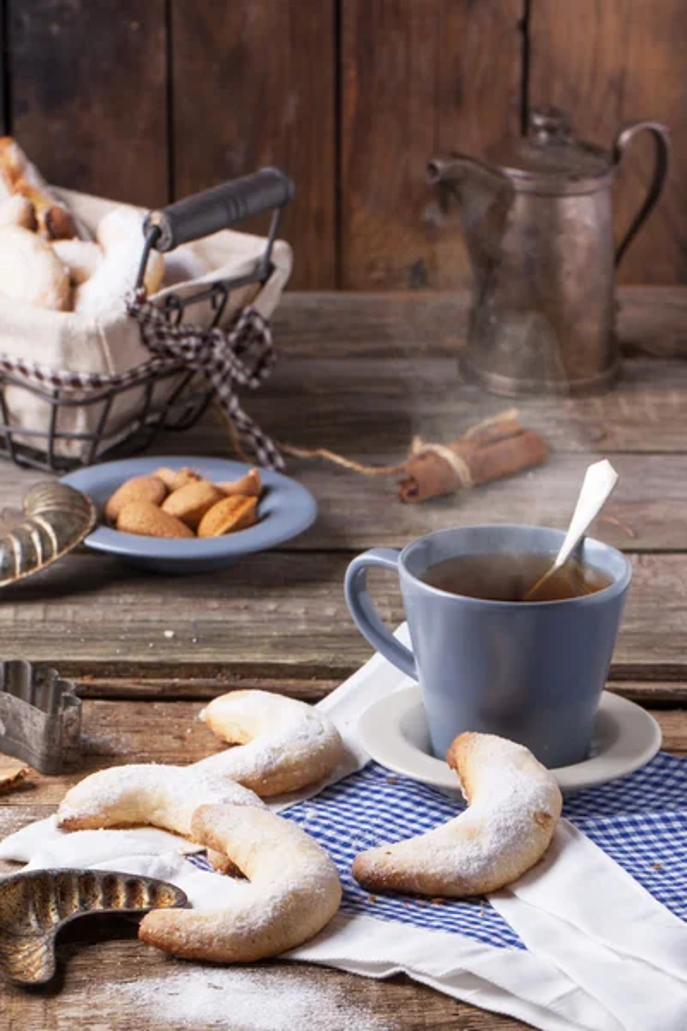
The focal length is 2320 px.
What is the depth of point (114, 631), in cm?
123.7
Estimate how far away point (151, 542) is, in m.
1.291
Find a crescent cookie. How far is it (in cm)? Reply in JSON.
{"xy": [146, 798], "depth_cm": 100.5}
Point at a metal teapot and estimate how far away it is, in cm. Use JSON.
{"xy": [543, 255], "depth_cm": 168.3}
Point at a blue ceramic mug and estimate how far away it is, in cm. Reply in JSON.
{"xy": [500, 643], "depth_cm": 101.6}
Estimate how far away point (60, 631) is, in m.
1.238
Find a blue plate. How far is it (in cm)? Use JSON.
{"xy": [196, 554], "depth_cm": 128.5}
